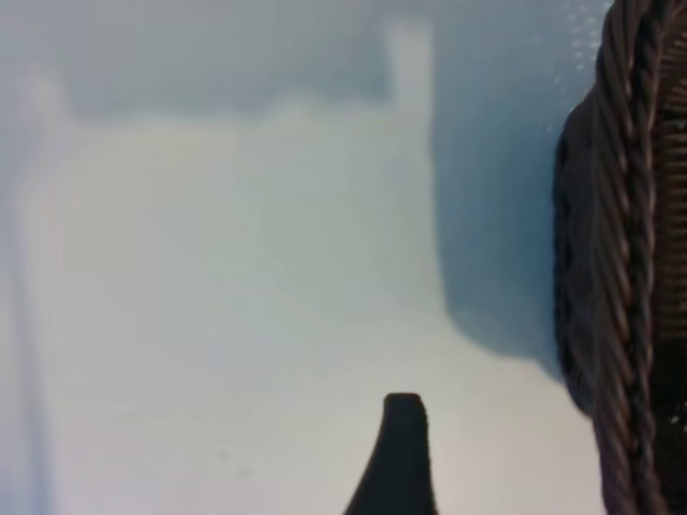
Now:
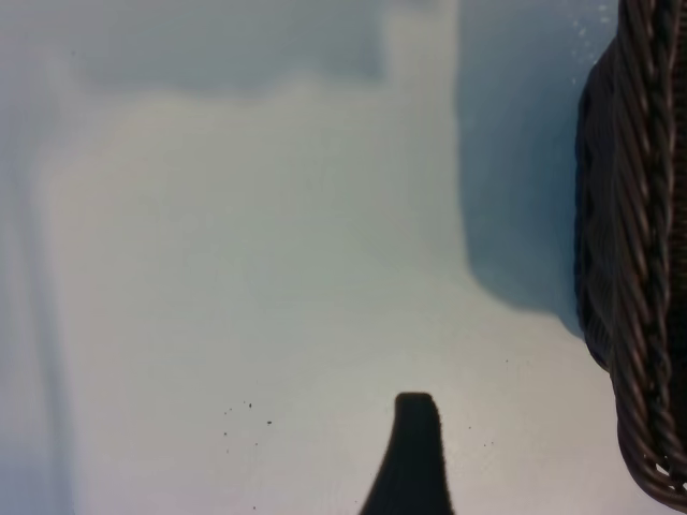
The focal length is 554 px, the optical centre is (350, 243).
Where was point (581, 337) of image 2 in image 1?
[562, 383]
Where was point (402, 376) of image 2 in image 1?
[378, 425]
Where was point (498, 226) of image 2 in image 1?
[476, 272]
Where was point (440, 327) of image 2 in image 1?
[418, 375]
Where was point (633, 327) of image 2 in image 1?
[615, 386]
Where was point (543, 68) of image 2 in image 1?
[520, 114]
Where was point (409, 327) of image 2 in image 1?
[386, 375]
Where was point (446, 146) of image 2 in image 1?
[423, 190]
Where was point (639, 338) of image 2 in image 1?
[620, 397]
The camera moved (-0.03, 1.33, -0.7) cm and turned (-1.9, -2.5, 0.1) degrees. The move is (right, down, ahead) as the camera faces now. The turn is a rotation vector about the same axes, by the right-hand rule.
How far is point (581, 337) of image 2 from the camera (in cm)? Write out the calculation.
In image 1: (562, 383)
Lens distortion: small
With the camera's turn undone = (562, 383) rotated by (1.9, 2.5, -0.1) degrees = (589, 366)
Disparity in y = 366 − 337 = 29 px
Pixels from centre = 366 − 243 = 123 px
Depth = (focal length × move down − pixels from centre × move ahead) / disparity = (554 × 1.33 − 123 × (-0.7)) / 29 = (736.82 − (-86.1)) / 29 = 822.92 / 29 = 28.4 cm
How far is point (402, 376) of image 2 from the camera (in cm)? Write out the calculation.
In image 1: (378, 425)
Lens distortion: small
With the camera's turn undone = (378, 425) rotated by (1.9, 2.5, -0.1) degrees = (402, 405)
Disparity in y = 405 − 376 = 29 px
Pixels from centre = 405 − 243 = 162 px
Depth = (focal length × move down − pixels from centre × move ahead) / disparity = (554 × 1.33 − 162 × (-0.7)) / 29 = (736.82 − (-113.4)) / 29 = 850.22 / 29 = 29.3 cm
